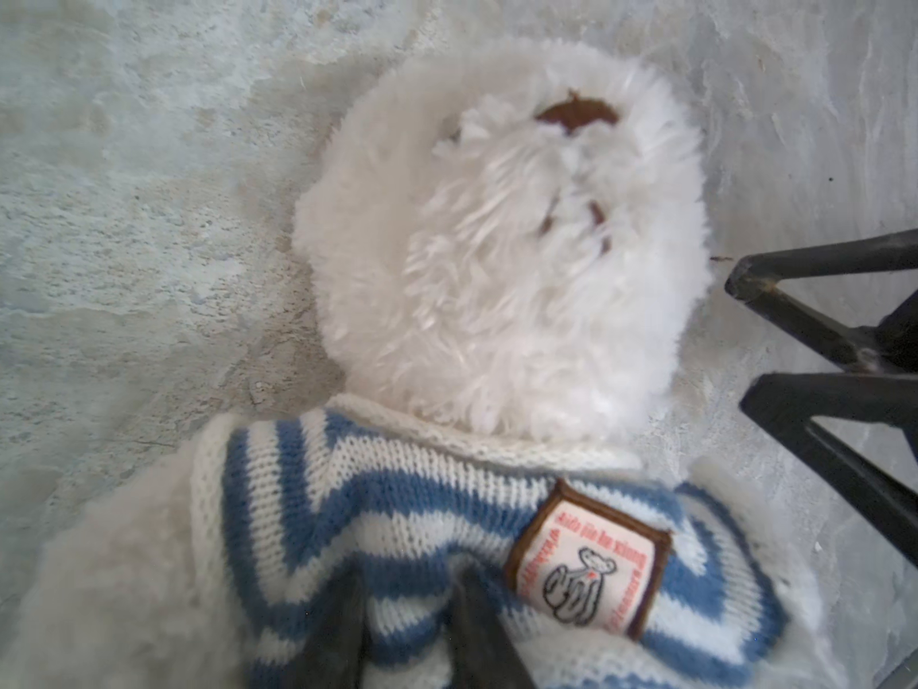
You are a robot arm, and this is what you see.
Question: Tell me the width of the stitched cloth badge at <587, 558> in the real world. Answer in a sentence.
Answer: From the image, the width of the stitched cloth badge at <587, 558> is estimated at 0.030 m.

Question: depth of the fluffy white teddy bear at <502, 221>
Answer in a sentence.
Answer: The scene depth at the fluffy white teddy bear at <502, 221> is 0.079 m.

